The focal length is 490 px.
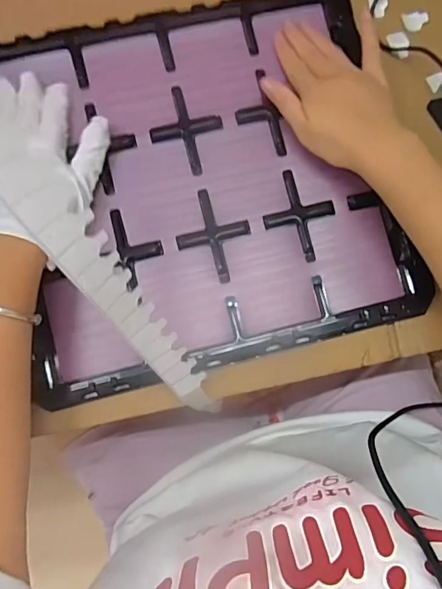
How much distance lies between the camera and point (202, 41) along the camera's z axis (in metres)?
0.482

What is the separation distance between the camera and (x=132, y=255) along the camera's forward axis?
1.487ft

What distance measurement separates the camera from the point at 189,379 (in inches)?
16.31

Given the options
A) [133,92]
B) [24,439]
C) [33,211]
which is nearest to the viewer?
[33,211]

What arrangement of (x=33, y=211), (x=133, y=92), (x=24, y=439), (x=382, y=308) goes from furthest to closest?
1. (x=133, y=92)
2. (x=382, y=308)
3. (x=24, y=439)
4. (x=33, y=211)

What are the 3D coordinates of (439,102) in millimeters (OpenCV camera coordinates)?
(205, -178, 443)

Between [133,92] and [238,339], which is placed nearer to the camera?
[238,339]

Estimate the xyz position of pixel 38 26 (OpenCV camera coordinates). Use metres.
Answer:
(-0.162, -0.241, 0.479)

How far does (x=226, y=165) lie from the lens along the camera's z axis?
464 mm

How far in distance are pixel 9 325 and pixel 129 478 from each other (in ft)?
0.916

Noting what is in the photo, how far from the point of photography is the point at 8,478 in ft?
1.192

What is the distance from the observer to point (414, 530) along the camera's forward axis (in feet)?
0.850

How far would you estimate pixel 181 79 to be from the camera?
0.480 m

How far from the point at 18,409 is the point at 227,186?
25.8 centimetres

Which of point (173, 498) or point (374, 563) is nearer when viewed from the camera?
point (374, 563)

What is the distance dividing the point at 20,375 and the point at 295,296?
234 millimetres

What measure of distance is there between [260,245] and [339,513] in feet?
0.799

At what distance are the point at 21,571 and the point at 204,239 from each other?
29.5 centimetres

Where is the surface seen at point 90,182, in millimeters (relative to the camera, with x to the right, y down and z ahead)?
(-110, -95, 442)

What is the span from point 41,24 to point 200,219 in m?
0.226

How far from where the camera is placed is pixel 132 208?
18.17 inches

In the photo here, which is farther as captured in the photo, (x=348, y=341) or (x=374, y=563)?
(x=348, y=341)

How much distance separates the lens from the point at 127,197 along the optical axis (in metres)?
0.464
